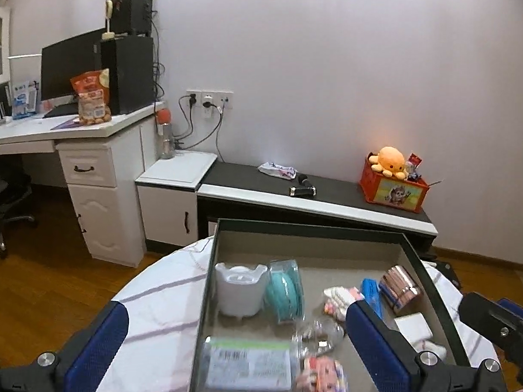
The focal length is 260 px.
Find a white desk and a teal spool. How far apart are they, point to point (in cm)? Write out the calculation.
White desk: pixel (70, 134), depth ≈ 87.3 cm
Teal spool: pixel (284, 294), depth ≈ 25.9 cm
Offset across the image ≈ 84.5 cm
Depth offset = 87.3 - 25.9 = 61.4 cm
Straight-line distance = √(offset across the image² + depth offset²) = √(84.5² + 61.4²) = 104.5 cm
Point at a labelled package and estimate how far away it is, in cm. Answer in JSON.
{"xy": [248, 367], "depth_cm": 20.3}
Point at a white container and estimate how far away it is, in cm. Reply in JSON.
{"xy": [241, 290], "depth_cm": 26.1}
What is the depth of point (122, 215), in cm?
109.3
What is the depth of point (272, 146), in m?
1.325
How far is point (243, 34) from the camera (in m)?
1.013
